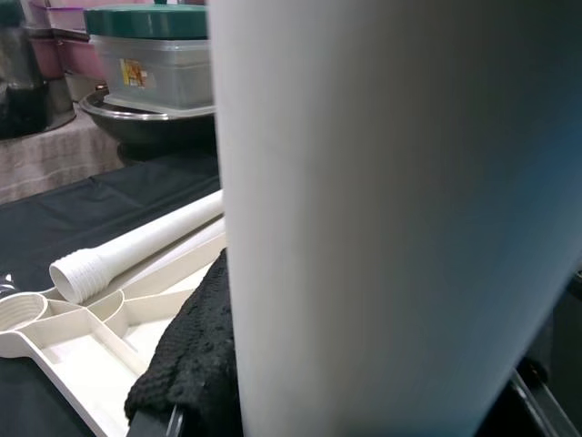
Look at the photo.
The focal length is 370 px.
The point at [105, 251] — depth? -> About 0.358 metres
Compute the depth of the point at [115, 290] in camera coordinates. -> About 0.357 metres
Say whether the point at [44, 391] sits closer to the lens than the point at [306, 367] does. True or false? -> False
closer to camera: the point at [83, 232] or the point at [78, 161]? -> The point at [83, 232]
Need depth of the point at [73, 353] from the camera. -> About 0.302 metres
